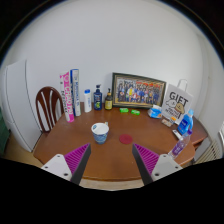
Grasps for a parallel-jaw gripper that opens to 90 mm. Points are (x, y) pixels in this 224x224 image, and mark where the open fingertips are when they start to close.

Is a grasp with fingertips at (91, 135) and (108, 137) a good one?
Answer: Yes

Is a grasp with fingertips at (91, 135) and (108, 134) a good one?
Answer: Yes

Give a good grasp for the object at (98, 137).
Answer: [[91, 135], [108, 137]]

